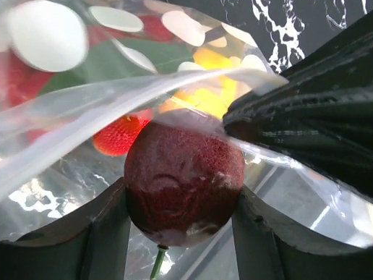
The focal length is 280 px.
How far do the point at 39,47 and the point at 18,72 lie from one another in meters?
0.01

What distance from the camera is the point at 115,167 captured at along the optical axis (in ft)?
0.94

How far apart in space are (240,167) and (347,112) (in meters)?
0.05

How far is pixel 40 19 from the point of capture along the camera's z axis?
0.364 ft

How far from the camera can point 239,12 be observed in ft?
1.01

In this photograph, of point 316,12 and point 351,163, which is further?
point 316,12

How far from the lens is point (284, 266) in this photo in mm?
68

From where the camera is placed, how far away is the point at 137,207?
0.370 feet

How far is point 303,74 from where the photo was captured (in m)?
0.09

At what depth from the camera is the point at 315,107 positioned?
0.274ft

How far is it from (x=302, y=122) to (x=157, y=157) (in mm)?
54

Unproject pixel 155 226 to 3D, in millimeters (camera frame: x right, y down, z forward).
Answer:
(-12, 34, 110)

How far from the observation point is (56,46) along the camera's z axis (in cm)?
11.2

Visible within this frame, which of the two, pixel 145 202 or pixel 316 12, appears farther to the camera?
pixel 316 12

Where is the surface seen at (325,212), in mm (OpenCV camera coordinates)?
(222, 116, 445)

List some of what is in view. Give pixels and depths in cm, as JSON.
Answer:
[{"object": "plum", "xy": [184, 178], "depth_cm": 10.5}]

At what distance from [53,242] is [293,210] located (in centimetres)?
40.5

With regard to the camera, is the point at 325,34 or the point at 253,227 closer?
the point at 253,227
